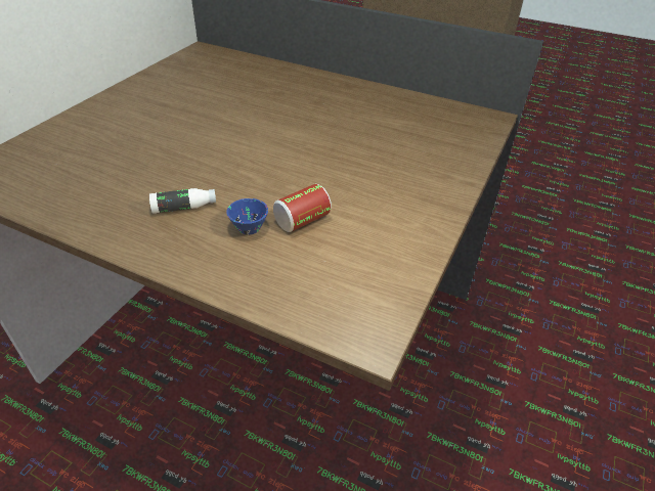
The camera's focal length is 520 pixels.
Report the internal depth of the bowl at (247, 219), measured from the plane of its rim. roughly 4 cm
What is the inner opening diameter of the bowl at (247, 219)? roughly 8 cm
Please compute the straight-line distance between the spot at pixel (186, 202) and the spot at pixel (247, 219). roughly 14 cm
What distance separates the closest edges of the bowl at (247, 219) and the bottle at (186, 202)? roughly 7 cm
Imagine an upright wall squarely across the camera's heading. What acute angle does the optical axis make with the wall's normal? roughly 42°
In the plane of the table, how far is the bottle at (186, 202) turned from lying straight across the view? roughly 14°
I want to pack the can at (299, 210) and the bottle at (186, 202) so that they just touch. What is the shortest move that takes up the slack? roughly 14 cm
